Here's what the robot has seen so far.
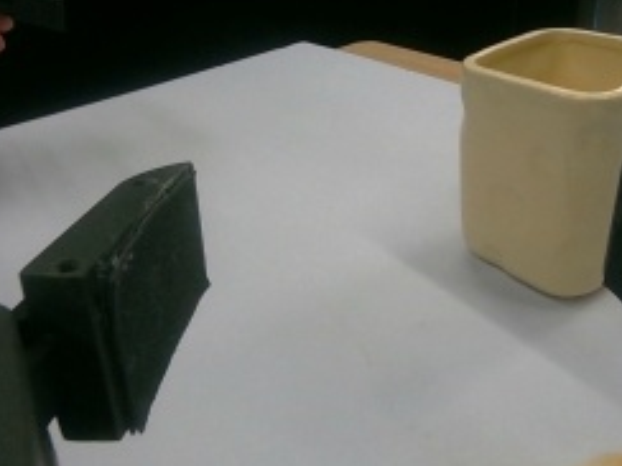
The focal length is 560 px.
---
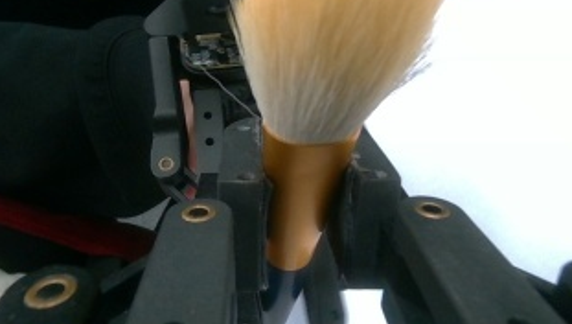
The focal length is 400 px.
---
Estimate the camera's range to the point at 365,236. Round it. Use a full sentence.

The camera is separated from the point at 365,236 by 9 cm.

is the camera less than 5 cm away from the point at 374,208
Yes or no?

No

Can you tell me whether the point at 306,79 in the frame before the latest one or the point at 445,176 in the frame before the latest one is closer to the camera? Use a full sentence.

Of the point at 306,79 in the frame before the latest one and the point at 445,176 in the frame before the latest one, the lower depth value goes to the point at 445,176 in the frame before the latest one.

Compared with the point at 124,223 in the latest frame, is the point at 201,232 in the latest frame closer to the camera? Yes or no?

Yes

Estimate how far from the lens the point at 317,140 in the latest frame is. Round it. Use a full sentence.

From the look of it, the point at 317,140 in the latest frame is 8 cm from the camera.

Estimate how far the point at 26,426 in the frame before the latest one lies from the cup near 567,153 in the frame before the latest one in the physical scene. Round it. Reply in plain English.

Straight-line distance, the cup near 567,153 in the frame before the latest one to the point at 26,426 in the frame before the latest one: 21 cm.

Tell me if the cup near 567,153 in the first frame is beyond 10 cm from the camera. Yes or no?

Yes

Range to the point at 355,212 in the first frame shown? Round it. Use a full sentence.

The point at 355,212 in the first frame shown is at a depth of 37 cm.

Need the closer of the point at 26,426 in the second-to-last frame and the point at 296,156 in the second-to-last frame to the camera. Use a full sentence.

Between the point at 26,426 in the second-to-last frame and the point at 296,156 in the second-to-last frame, the one that comes first in depth is the point at 26,426 in the second-to-last frame.

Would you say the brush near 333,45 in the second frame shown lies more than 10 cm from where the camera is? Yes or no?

No

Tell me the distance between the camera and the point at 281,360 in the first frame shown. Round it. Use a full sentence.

The distance between the lens and the point at 281,360 in the first frame shown is 27 cm.

